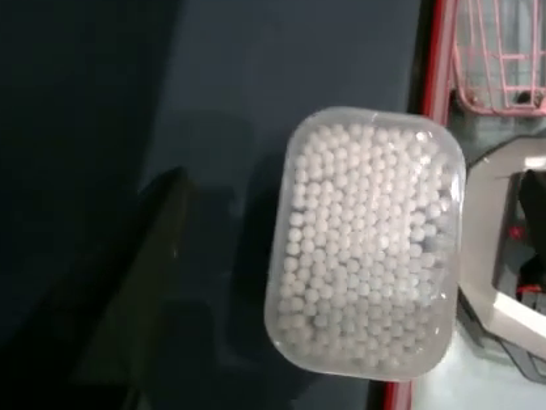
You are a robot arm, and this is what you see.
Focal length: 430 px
| pixel (318, 347) vs pixel (16, 261) nearer | Pixel (318, 347). |
| pixel (177, 91) camera depth | 23.7 cm. |
| further back: pixel (310, 163) or pixel (80, 224) | Pixel (80, 224). |
| camera range to pixel (507, 267) | 81.6 cm. |
| pixel (385, 262) range from camera | 13.1 cm. |
